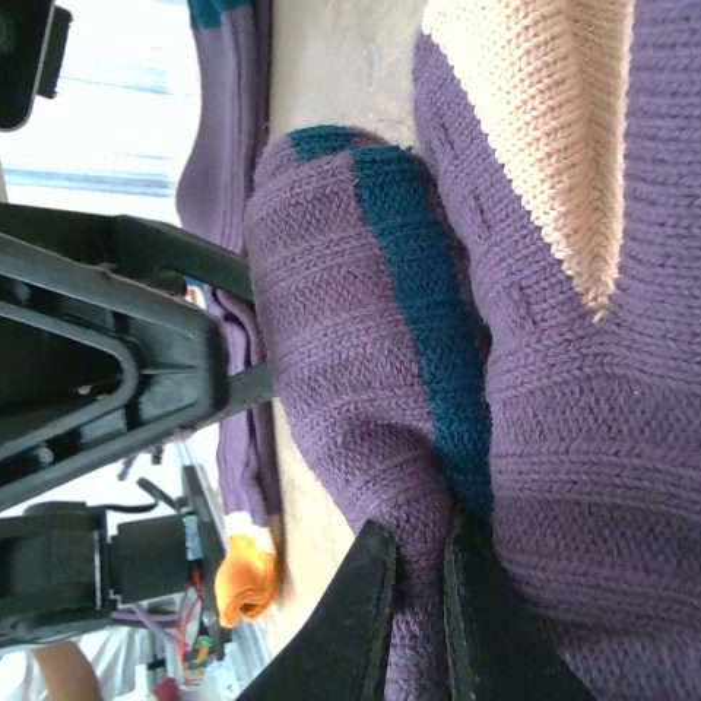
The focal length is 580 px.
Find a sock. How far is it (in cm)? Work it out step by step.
Location: (365, 320)
Opposite edges: (320, 127), (443, 649)
Size in pixels = √((443 − 320)² + (649 − 127)²) = 536 px
Actual size ≈ 8.5 cm
Distance = focal length × actual size ÷ size in pixels = 580 × 8.5 ÷ 536 = 9.2 cm
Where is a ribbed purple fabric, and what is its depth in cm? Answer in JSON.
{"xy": [690, 441], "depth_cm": 6.5}
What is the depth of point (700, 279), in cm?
6.3
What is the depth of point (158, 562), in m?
0.445
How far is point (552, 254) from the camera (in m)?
0.075
